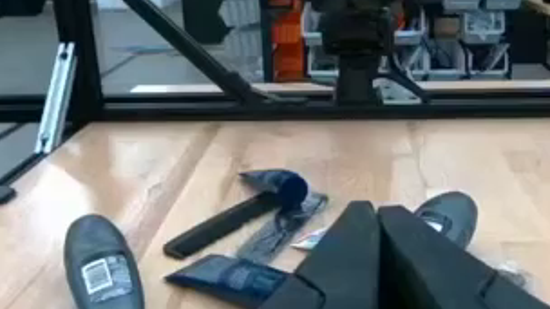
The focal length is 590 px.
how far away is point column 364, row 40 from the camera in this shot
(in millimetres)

722 mm

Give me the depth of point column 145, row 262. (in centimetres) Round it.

48 cm

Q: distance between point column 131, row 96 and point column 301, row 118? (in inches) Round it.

9 in

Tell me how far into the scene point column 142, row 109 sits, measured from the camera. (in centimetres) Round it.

80 cm

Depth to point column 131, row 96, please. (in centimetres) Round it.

83 cm

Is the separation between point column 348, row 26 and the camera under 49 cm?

no

